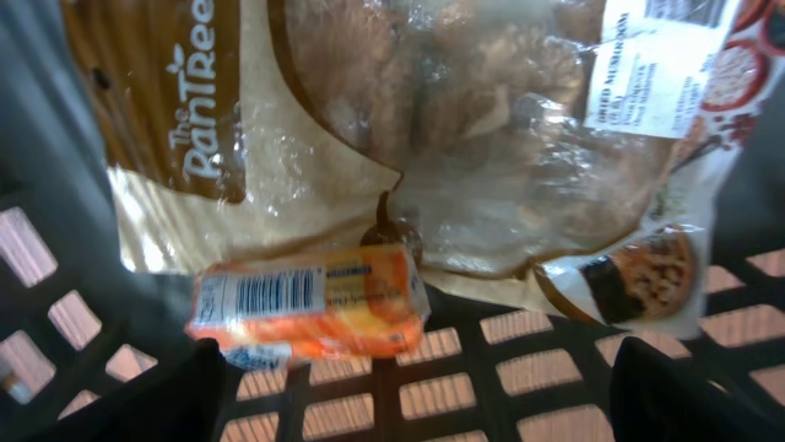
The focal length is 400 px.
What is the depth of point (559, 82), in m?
0.118
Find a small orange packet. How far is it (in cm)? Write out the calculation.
Location: (334, 305)
Edges: (189, 321), (426, 296)
Size in pixels = √((426 − 189)² + (321 − 296)²) = 238 px
Actual size ≈ 7.7 cm
Depth = focal length × actual size / size in pixels = 400 × 7.7 / 238 = 12.9 cm
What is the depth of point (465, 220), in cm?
14.0
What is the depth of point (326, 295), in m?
0.122
